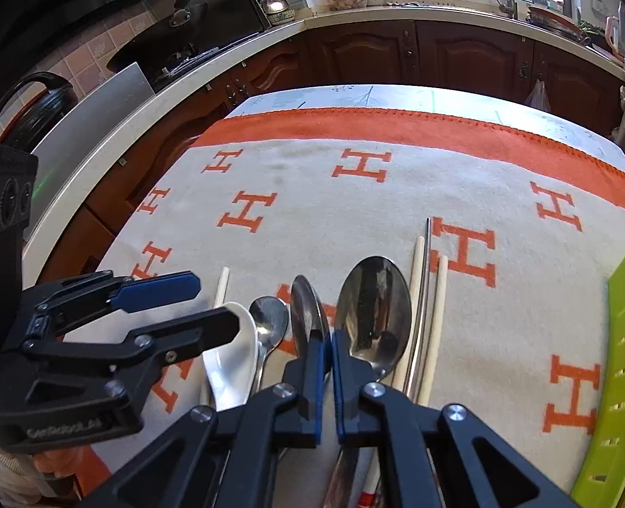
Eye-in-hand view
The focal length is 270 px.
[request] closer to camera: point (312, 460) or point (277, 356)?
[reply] point (312, 460)
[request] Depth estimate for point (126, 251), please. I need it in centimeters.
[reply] 25.3 centimeters
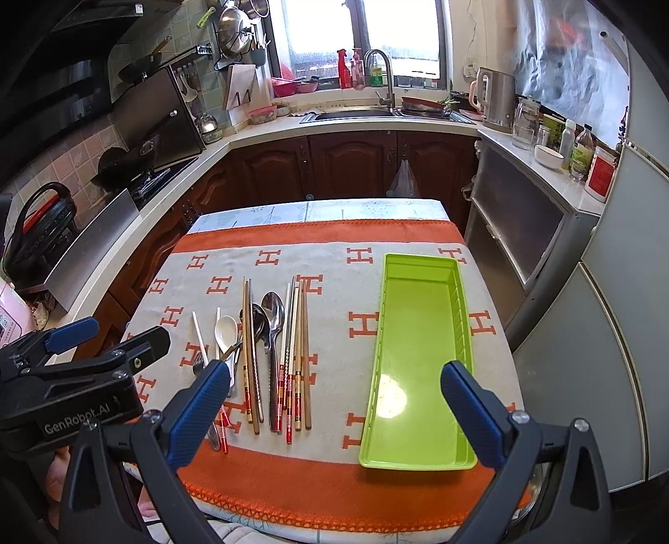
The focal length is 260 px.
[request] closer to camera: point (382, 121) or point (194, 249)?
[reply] point (194, 249)
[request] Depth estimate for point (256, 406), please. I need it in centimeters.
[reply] 28.2 centimeters
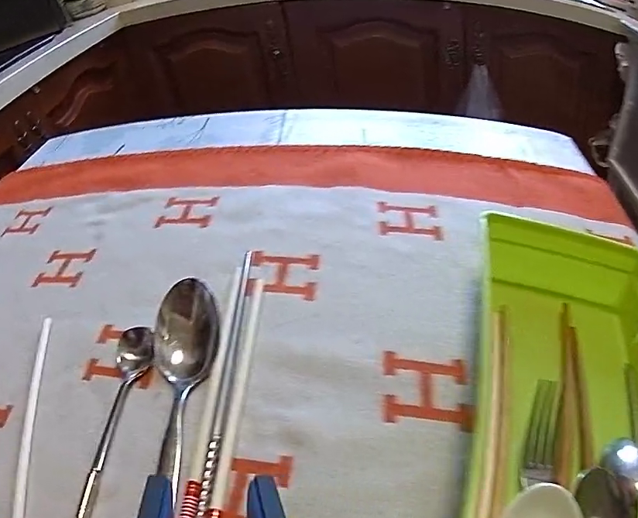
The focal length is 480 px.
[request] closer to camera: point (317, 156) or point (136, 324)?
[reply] point (136, 324)
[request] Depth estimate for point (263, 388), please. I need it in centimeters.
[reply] 23.9 centimeters
